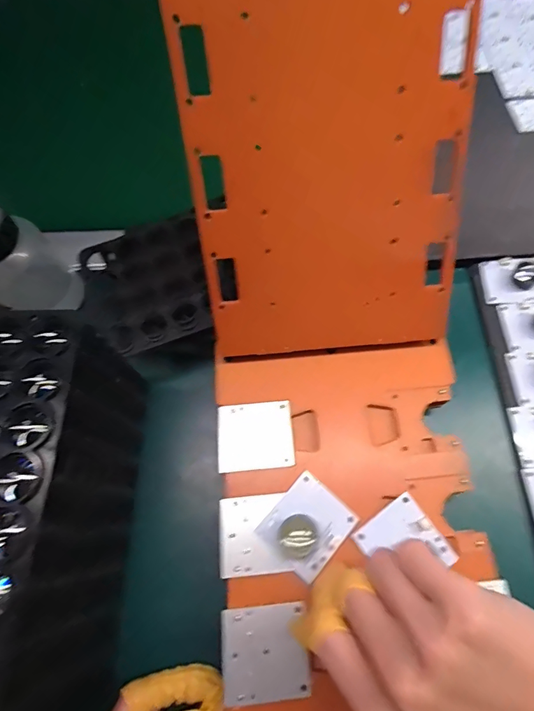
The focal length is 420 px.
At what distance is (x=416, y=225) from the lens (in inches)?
10.01

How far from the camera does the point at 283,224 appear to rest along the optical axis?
258mm

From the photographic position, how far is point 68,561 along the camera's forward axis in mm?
247

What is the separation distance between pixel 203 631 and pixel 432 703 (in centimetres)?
18.6

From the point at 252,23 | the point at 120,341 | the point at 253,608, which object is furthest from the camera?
the point at 120,341

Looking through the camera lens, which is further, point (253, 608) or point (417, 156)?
point (253, 608)

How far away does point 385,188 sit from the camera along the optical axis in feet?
0.799

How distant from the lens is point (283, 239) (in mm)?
263

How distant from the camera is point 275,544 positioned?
26.6cm

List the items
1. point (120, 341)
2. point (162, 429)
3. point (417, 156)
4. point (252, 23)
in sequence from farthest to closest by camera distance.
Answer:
1. point (162, 429)
2. point (120, 341)
3. point (417, 156)
4. point (252, 23)

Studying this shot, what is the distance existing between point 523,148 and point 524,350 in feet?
0.703

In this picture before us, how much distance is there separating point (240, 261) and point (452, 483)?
19.9 centimetres

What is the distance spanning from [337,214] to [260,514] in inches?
7.67

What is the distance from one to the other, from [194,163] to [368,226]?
111 mm

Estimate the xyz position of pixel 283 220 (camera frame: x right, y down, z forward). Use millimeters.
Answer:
(11, -85, 256)

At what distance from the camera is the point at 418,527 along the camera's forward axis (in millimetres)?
260

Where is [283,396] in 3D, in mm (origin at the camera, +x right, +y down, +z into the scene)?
(13, 28, 299)

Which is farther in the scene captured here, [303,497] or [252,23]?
[303,497]

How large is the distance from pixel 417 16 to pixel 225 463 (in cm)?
28.0

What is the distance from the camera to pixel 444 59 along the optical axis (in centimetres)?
20.7

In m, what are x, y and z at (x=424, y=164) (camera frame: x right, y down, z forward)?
(0.094, -0.114, 0.235)

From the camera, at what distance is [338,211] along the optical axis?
254mm

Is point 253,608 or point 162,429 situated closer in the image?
point 253,608
